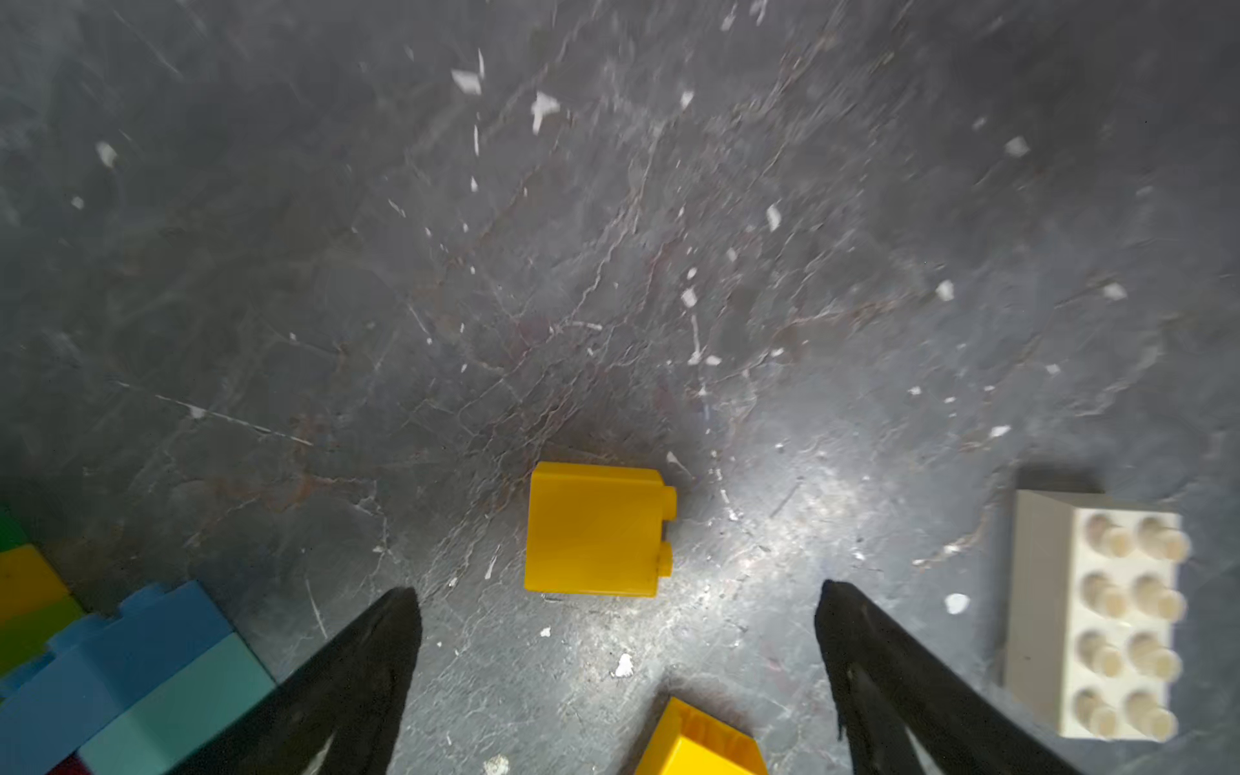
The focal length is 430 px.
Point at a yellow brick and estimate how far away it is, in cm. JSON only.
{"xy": [597, 530], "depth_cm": 12.0}
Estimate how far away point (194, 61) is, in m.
0.13
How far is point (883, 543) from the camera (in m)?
0.14
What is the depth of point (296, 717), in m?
0.06
